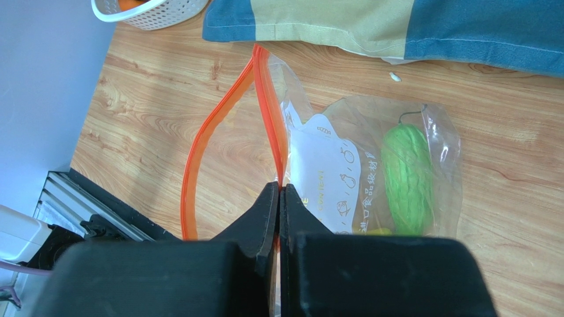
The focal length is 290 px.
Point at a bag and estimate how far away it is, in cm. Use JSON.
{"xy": [398, 181], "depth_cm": 29.9}
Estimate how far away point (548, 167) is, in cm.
27.6
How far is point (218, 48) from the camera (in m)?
0.48
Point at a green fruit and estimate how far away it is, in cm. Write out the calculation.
Pixel: (406, 157)
Endpoints: (385, 182), (432, 176)
Span in pixels = √((432 - 385)² + (182 - 176)²) = 47 px
True span ≈ 5.2 cm
Distance = focal length · true span / span in pixels = 290 · 5.2 / 47 = 32.1 cm
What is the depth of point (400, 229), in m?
0.29
